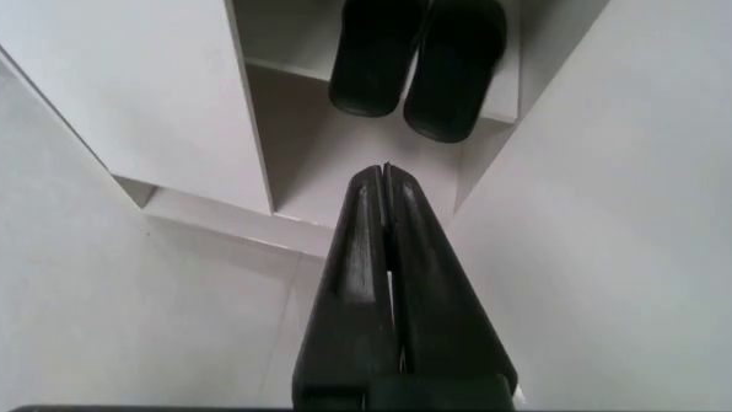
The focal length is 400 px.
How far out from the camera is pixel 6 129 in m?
0.775

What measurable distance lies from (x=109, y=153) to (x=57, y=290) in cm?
24.0

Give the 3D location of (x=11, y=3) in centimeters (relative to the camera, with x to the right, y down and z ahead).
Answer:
(-34.9, -20.0, 37.9)

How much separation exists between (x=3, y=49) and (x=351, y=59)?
1.297 ft

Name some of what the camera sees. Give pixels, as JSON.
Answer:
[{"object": "black slippers", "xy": [452, 69]}, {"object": "open door", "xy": [628, 226]}]

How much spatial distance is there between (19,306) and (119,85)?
42.5 centimetres

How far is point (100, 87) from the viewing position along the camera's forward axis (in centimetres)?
46.8

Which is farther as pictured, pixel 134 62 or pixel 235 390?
pixel 235 390

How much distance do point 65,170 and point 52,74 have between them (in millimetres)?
345

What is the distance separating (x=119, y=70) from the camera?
43.2cm

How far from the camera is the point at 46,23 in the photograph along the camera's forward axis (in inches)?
15.50

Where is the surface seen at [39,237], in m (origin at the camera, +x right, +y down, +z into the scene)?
(-0.562, 0.055, 0.669)

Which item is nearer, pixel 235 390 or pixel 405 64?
pixel 405 64

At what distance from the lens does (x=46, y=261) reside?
64.9cm

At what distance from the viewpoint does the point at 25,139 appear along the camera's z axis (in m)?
0.769

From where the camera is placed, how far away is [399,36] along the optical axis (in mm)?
413

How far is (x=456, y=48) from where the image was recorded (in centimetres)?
40.3

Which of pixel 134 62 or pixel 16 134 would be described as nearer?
pixel 134 62
